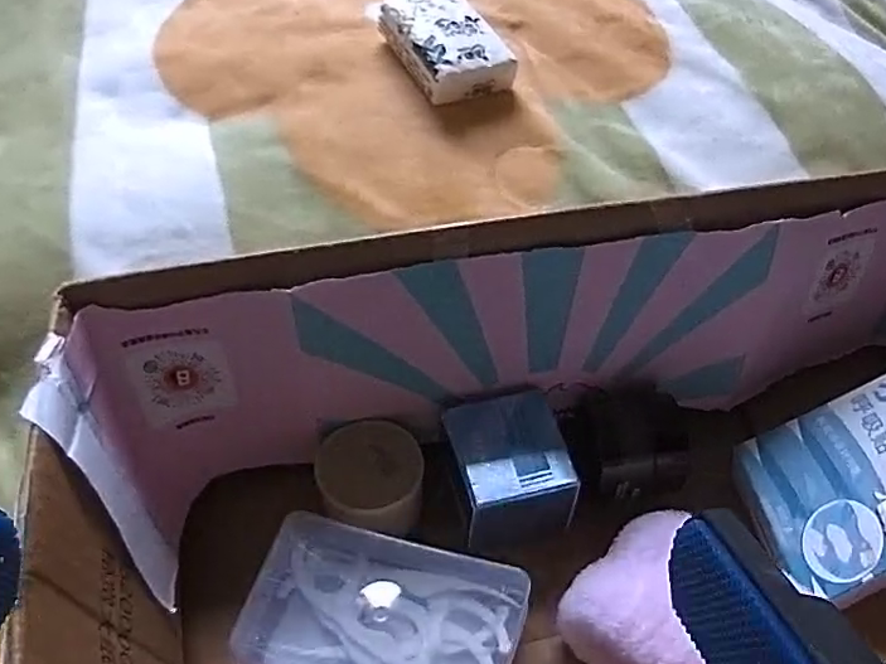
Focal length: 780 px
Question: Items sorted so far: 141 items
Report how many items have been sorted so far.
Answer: 141 items

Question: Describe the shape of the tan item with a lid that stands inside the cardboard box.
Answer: It is a short cylinder with a round, flat top.

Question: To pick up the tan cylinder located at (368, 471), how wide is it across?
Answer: approximately 35 millimeters

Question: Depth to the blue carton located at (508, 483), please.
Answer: approximately 230 millimeters

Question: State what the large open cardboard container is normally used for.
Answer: Storing or shipping items

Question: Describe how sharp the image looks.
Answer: Slightly soft and grainy

